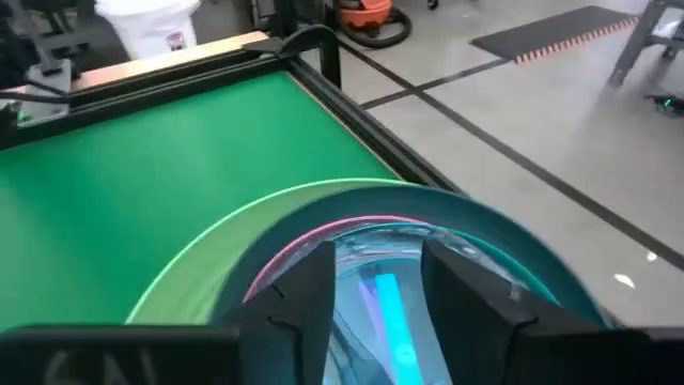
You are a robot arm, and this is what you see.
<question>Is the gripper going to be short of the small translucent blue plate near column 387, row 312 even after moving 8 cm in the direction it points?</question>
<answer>no</answer>
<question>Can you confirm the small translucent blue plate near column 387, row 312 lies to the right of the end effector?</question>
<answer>yes</answer>
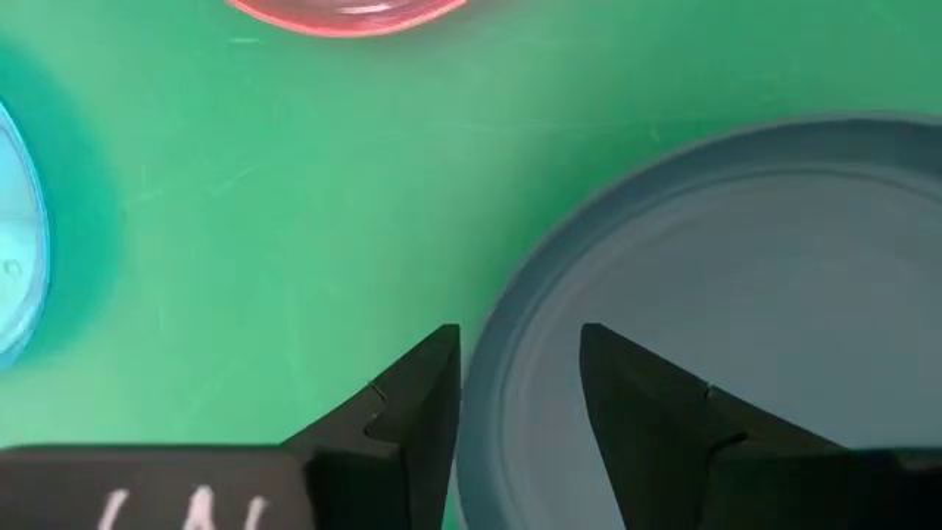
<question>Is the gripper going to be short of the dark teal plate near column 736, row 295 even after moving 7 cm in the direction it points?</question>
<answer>no</answer>
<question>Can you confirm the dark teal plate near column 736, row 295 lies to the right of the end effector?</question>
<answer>yes</answer>
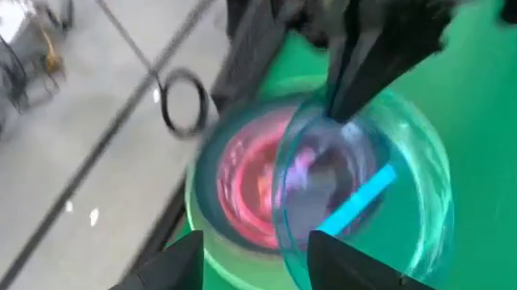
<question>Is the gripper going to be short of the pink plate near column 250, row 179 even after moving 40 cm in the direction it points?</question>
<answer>no</answer>
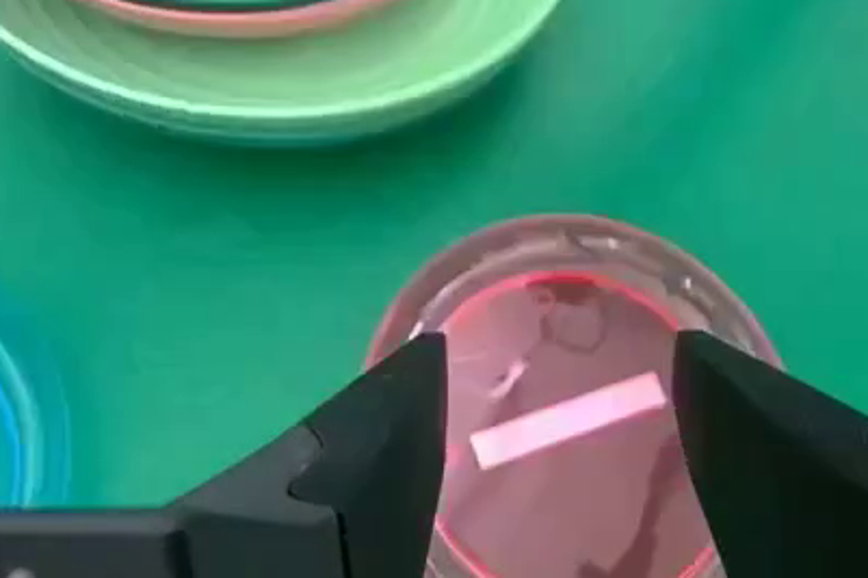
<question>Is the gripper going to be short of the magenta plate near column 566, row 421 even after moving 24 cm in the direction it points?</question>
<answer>no</answer>
